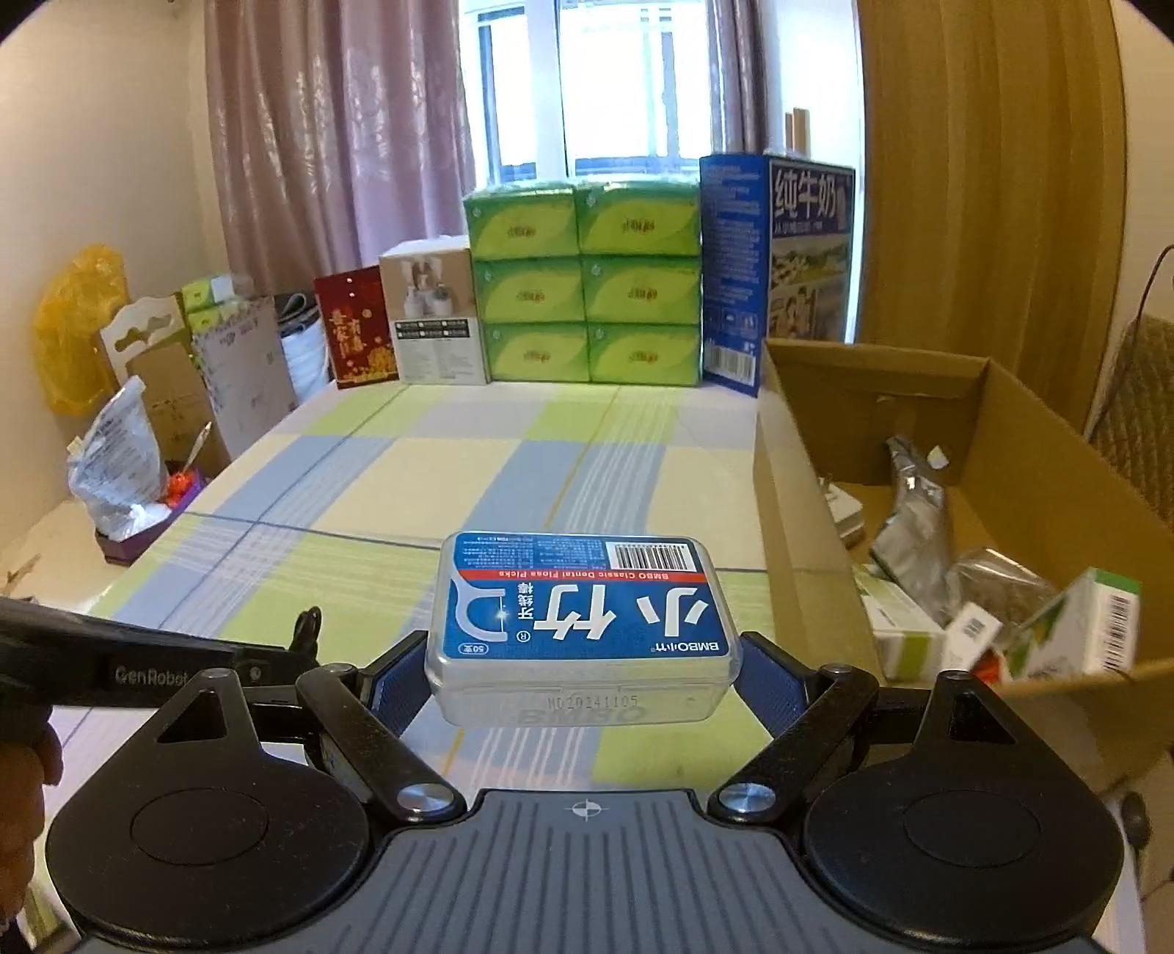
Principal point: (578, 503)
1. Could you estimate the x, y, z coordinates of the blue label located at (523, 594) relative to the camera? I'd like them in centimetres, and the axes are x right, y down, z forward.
(-1.5, 2.1, 13.2)
